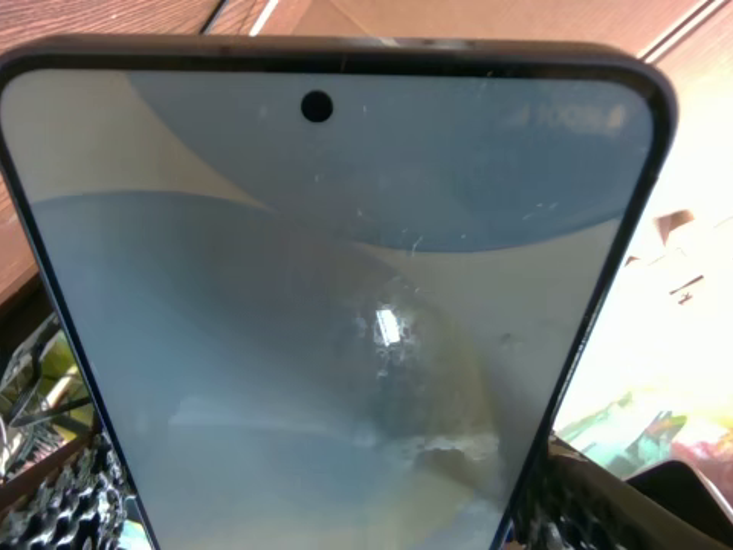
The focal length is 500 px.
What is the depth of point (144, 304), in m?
0.068
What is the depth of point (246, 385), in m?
0.075
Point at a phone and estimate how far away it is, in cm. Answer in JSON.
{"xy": [329, 214], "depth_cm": 6.1}
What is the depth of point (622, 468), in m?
1.309
